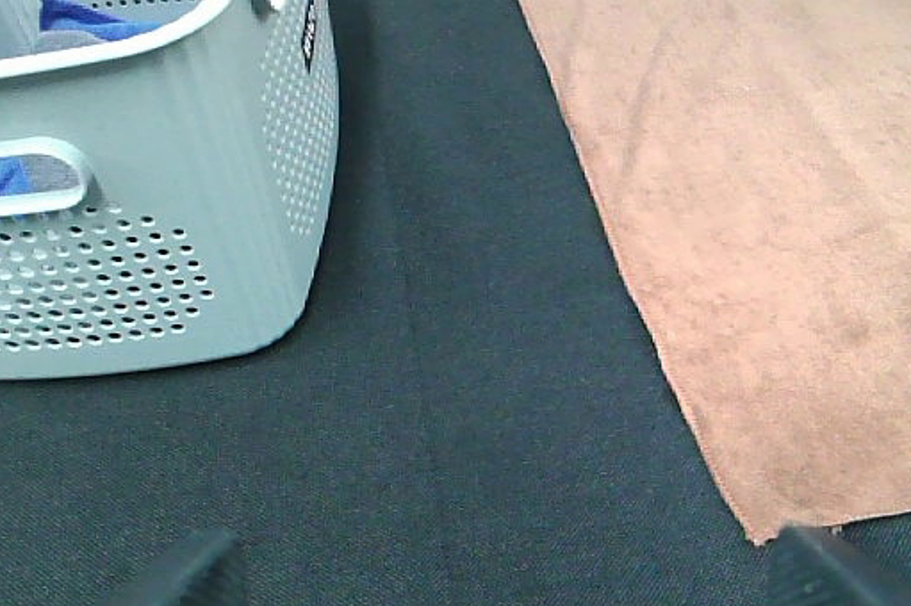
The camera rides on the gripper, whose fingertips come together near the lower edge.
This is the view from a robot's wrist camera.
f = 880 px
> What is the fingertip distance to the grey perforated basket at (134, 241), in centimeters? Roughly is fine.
Roughly 33 centimeters.
